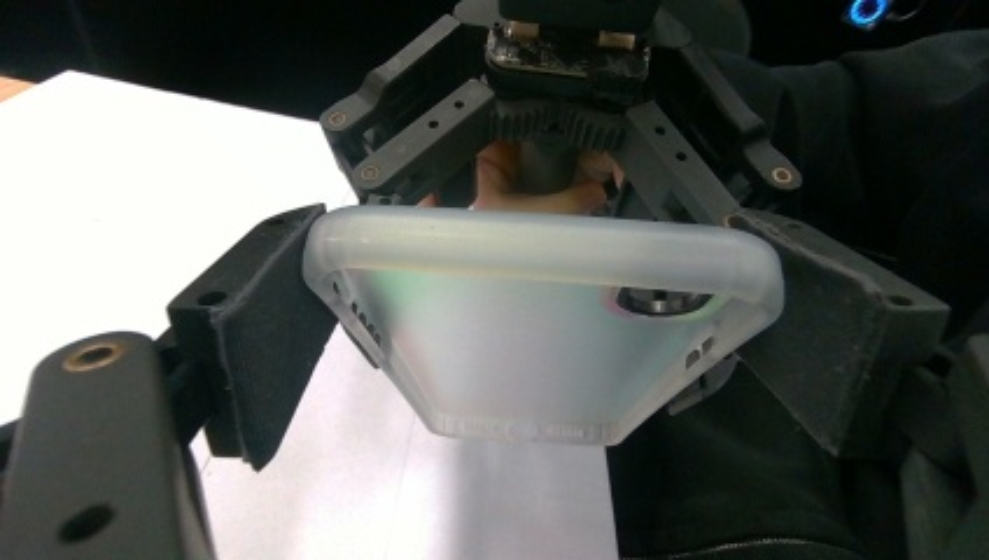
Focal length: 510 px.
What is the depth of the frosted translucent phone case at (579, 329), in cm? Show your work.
Physical span: about 7.5 cm
Endpoints: (338, 316), (746, 339)
Apparent span = sqrt((746 - 338)^2 + (339 - 316)^2) = 409 px
Depth = focal length * physical span / apparent span = 510 * 7.5 / 409 = 9.4 cm
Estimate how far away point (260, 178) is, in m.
0.41
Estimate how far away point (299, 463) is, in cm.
24.8
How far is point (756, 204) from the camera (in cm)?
14.4
